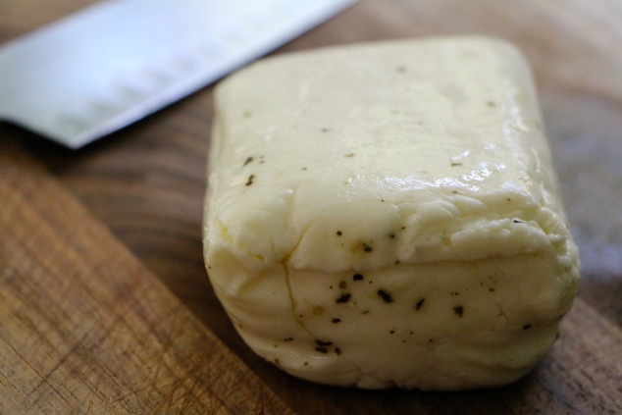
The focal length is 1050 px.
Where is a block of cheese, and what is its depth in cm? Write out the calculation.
Pixel: (389, 214)
Edge pixels: (216, 102), (557, 326)
Size in pixels = √((557 - 216)² + (326 - 102)²) = 408 px
Real size ≈ 8.8 cm
Depth = focal length · real size / size in pixels = 1050 · 8.8 / 408 = 22.6 cm
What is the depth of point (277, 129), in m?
0.242
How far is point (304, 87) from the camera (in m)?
0.258
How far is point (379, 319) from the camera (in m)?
0.224
